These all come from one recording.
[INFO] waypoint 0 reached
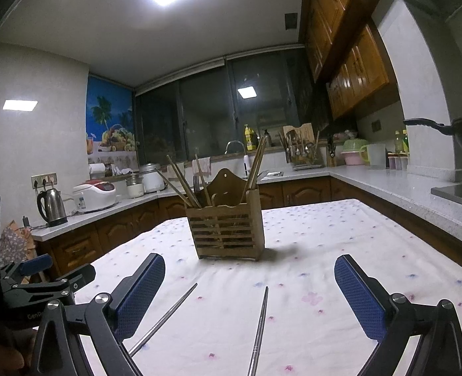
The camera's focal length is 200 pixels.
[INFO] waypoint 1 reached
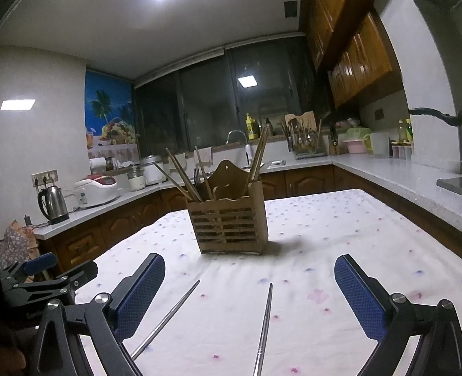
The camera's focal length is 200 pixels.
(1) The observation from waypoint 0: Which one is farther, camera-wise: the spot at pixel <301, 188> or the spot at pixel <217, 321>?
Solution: the spot at pixel <301, 188>
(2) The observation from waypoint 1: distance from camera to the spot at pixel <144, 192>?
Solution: 147 cm
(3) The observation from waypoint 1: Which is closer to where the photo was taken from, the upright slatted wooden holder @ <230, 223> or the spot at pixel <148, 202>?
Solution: the upright slatted wooden holder @ <230, 223>
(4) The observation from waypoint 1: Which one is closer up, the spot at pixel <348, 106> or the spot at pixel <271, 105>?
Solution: the spot at pixel <348, 106>
